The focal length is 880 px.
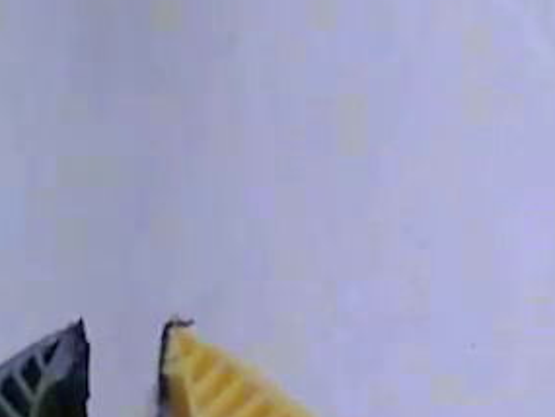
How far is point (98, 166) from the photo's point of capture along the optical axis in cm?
22.9

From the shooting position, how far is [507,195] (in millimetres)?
232

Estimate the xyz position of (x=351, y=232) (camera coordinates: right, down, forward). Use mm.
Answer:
(18, 6, 227)

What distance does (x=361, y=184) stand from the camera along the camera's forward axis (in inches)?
9.06

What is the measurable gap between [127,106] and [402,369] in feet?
0.320

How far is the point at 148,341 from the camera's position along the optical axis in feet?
0.720

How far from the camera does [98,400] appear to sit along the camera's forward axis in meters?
0.216

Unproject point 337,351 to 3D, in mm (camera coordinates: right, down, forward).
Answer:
(15, 35, 221)

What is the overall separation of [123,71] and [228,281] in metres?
0.064

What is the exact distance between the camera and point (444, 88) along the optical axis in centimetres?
23.6

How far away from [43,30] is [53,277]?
0.069 meters

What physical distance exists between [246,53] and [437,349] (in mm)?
90

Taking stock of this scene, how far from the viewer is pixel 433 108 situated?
9.24 inches

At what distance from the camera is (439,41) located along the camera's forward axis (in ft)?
0.782

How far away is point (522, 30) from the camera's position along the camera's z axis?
0.789 ft

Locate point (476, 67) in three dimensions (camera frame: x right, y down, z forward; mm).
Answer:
(51, -36, 238)

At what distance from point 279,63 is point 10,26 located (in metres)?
0.075
